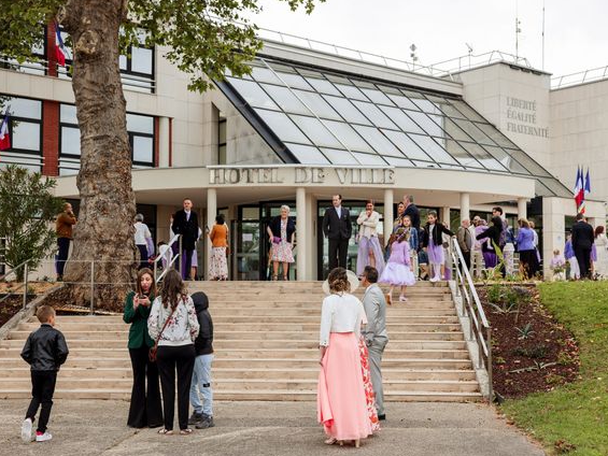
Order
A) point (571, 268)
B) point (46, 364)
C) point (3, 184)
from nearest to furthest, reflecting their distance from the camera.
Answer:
1. point (46, 364)
2. point (3, 184)
3. point (571, 268)

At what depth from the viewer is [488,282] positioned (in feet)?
50.5

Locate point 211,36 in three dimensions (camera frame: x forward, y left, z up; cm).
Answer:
(1997, 237, 492)

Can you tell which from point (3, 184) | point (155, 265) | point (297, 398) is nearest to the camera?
point (297, 398)

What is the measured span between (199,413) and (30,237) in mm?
10231

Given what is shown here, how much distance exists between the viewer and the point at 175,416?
907 centimetres

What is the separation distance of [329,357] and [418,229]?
10.3 metres

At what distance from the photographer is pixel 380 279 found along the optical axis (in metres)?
15.0

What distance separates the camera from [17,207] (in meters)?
17.2

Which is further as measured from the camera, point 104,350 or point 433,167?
point 433,167

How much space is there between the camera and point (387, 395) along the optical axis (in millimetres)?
10442

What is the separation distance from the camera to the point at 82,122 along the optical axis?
15345 millimetres

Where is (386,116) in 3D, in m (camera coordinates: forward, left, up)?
(28.63, -3.05, 4.09)

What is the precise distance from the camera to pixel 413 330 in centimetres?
1316

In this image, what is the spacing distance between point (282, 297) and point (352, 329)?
7854 mm

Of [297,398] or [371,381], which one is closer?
[371,381]

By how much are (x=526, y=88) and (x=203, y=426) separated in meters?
32.6

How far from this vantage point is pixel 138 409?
27.8 feet

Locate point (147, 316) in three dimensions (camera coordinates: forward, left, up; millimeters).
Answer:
(8355, 1679, -956)

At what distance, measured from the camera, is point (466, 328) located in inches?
501

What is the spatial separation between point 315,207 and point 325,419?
1687 centimetres

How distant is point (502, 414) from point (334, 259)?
788 cm
